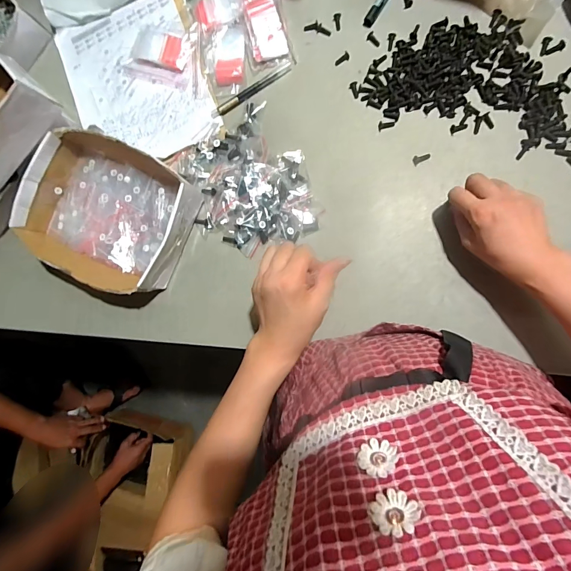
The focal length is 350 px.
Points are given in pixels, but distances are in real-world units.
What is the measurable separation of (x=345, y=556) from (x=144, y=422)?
4.674ft

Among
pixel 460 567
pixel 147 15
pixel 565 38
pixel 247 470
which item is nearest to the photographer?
pixel 460 567

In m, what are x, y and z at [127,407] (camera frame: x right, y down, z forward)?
(-0.625, 0.470, 1.435)

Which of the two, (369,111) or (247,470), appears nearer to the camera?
(247,470)

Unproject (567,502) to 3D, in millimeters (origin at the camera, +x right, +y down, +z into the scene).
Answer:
(143, 108, 188)

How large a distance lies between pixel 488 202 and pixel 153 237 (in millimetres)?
442

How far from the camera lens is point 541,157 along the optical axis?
45.6 centimetres

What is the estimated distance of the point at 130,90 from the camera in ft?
1.761

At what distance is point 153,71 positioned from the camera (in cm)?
52.9

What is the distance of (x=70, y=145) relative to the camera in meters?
0.518

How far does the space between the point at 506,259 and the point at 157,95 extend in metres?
0.538

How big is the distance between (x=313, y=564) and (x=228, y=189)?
422mm

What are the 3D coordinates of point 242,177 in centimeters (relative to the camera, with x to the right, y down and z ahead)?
(-6.2, -15.7, 49.6)

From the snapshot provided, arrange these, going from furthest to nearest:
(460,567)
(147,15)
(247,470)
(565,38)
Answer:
(147,15) > (565,38) > (247,470) > (460,567)

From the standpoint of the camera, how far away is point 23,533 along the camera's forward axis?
3.872 feet

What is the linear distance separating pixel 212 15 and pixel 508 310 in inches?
23.69

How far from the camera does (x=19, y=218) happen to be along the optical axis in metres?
0.502

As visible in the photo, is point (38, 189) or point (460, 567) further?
point (38, 189)

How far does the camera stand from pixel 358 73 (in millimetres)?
491

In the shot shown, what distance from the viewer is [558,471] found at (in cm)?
19.9

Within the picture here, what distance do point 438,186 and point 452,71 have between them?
0.165 meters

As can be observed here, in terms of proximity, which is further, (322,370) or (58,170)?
(58,170)

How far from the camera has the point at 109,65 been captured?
0.537 m
